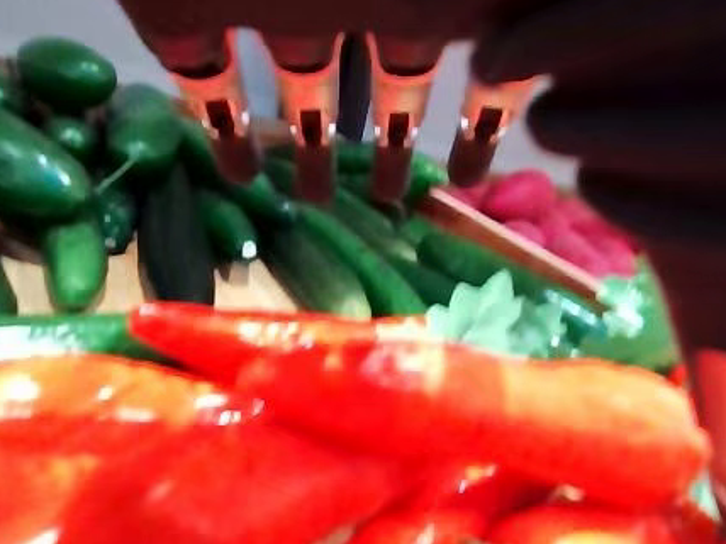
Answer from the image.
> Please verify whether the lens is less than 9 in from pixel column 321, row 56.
yes
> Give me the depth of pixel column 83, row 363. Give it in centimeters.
12 cm
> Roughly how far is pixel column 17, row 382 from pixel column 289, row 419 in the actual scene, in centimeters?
6 cm
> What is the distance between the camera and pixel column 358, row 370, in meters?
0.10 m
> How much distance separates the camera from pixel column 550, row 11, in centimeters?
5 cm
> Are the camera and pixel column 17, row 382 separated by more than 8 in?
no
